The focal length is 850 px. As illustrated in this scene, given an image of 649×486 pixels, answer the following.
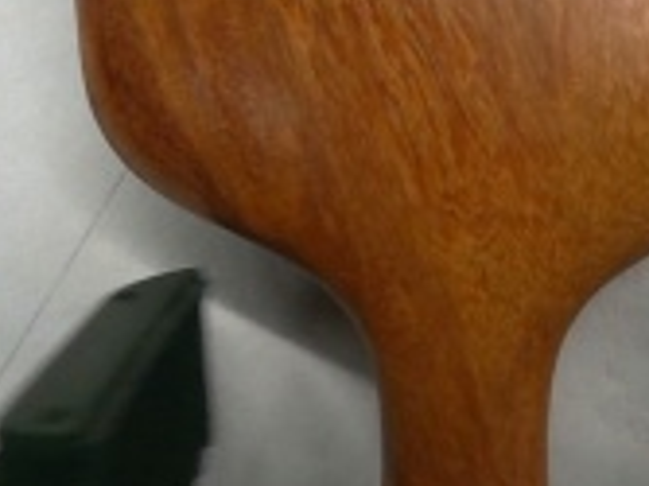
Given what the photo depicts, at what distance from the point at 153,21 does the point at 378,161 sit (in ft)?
0.076

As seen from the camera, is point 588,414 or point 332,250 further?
point 588,414

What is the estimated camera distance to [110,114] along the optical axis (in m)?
0.078

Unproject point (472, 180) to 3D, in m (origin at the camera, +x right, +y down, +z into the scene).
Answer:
(0.012, -0.005, 0.070)

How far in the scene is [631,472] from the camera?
107 millimetres

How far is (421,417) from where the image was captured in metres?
0.074

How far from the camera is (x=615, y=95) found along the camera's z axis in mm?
68

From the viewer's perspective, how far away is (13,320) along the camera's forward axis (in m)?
0.123

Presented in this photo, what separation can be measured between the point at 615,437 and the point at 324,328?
4.2cm

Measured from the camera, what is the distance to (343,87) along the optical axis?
0.071 meters

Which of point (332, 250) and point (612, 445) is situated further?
point (612, 445)

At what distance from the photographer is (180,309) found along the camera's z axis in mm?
86

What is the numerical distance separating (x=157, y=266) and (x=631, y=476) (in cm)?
7.1

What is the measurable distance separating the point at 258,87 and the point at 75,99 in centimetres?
6.3

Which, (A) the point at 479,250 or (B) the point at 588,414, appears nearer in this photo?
(A) the point at 479,250

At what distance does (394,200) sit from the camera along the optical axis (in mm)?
71

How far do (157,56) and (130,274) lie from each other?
0.173 ft

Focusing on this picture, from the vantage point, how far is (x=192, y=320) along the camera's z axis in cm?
8.8

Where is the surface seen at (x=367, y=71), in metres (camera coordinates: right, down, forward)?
(0.004, -0.014, 0.070)

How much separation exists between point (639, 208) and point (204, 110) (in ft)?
0.124

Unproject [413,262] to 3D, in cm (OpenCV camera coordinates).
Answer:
(0.8, 0.2, 7.3)
